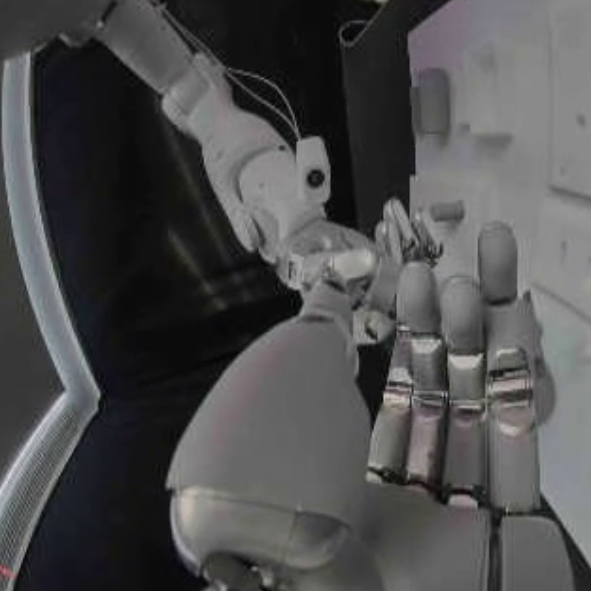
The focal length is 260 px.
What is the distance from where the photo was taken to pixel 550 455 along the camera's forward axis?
0.135 metres

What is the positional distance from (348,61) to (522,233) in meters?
0.523

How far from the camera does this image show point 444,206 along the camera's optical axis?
224 millimetres

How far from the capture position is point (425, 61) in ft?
0.787

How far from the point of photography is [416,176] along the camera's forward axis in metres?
0.315

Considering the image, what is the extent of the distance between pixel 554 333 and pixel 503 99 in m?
0.163

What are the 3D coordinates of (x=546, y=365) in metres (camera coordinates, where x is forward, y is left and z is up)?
(0.145, -0.216, -0.044)

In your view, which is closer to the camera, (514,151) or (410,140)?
(514,151)

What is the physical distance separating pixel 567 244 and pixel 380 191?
405 millimetres

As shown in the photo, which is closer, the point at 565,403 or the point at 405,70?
the point at 565,403

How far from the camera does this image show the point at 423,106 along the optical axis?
0.752 ft

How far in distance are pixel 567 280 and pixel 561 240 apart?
24 mm

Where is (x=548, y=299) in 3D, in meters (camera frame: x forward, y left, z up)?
(0.138, -0.201, 0.004)

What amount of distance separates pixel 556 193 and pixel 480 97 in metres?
0.095

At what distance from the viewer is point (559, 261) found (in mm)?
120

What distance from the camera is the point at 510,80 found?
0.428ft

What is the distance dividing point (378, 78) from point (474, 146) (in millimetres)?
271

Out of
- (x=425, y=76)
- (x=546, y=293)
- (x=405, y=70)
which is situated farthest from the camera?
(x=405, y=70)

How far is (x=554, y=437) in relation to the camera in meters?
0.132

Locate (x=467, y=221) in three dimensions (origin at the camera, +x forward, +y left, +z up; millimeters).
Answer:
(224, -176, 68)

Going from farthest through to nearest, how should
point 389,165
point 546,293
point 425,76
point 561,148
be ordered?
1. point 389,165
2. point 425,76
3. point 546,293
4. point 561,148

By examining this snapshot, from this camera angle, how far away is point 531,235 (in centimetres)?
14.8

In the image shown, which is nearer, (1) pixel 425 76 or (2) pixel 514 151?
(2) pixel 514 151
